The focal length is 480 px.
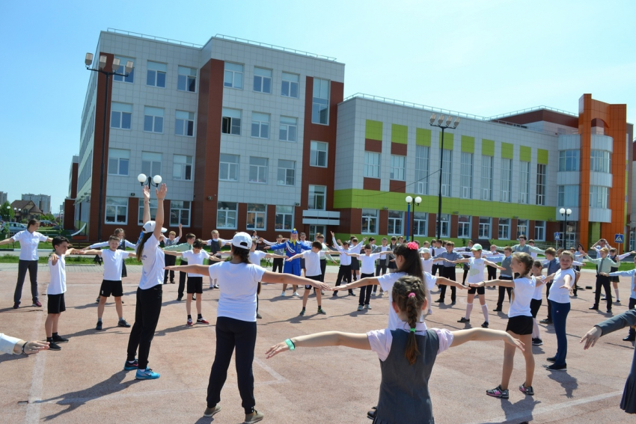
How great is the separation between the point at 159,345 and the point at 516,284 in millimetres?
6167

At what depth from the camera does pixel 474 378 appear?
24.4 ft

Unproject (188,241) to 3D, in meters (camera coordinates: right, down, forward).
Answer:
(-3.87, 0.89, 14.27)

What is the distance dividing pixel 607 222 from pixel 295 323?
170ft

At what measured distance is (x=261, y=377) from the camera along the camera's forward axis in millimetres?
7066

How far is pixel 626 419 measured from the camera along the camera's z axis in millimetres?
5996

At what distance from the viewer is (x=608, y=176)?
169ft

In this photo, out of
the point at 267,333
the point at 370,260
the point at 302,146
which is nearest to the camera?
the point at 267,333

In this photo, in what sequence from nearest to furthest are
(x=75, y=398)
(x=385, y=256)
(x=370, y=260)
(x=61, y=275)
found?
(x=75, y=398) → (x=61, y=275) → (x=370, y=260) → (x=385, y=256)

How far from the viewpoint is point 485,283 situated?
693cm

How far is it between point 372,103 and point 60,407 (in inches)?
1554

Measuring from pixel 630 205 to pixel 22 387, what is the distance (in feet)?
259

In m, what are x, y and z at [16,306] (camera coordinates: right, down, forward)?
(-7.40, 2.33, 11.73)

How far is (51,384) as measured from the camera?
6355 millimetres

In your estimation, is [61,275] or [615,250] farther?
[615,250]

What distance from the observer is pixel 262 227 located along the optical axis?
40688 mm

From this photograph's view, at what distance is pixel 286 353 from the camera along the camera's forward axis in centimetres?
862

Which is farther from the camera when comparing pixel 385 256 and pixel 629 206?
pixel 629 206

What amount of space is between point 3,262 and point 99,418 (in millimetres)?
20646

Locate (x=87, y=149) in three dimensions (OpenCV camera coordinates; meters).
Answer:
(-24.76, -6.74, 51.38)

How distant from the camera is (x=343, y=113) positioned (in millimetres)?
42688

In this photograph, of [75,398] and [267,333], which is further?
[267,333]

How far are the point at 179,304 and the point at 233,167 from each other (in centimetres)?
2700
